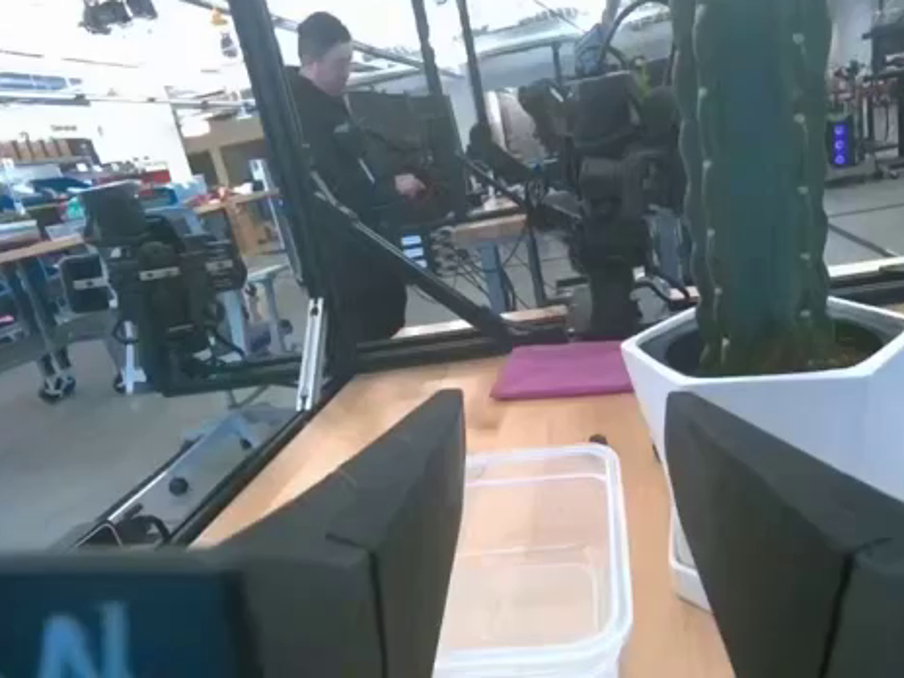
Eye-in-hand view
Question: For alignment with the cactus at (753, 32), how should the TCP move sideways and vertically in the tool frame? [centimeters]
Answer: right by 8.6 cm, then up by 7.9 cm

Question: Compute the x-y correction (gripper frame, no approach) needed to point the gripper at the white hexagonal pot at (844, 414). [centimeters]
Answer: right by 12.7 cm, then down by 6.9 cm

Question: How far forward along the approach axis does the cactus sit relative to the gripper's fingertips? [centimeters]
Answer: approximately 18.3 cm

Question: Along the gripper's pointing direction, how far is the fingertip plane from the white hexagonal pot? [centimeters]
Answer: approximately 13.7 cm

